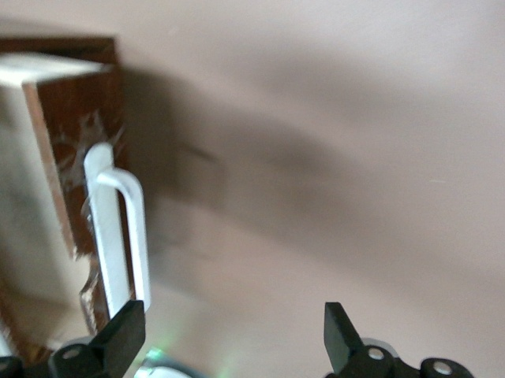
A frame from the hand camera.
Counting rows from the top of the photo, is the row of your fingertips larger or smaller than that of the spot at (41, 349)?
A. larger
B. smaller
B
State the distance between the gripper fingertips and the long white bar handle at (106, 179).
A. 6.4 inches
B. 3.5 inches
A
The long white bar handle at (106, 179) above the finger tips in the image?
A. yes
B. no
A
